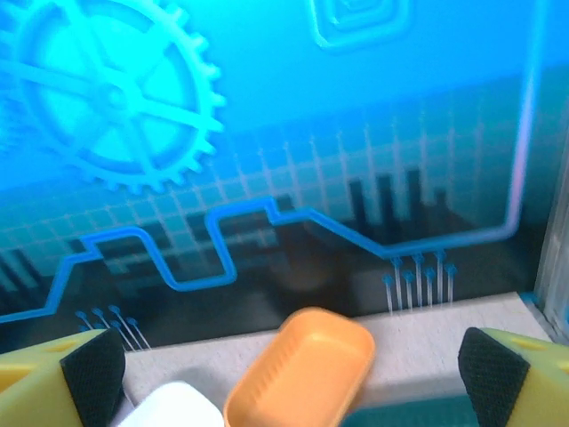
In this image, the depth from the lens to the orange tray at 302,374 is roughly fifty-nine centimetres.
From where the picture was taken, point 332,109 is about forty-six centimetres away.
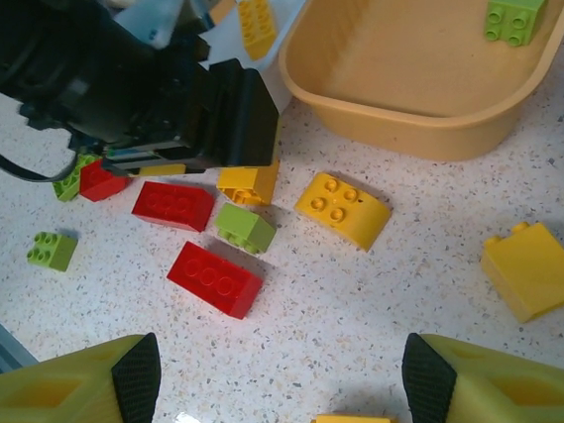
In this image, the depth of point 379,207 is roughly twenty-six centimetres.
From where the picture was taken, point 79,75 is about sixteen centimetres away.
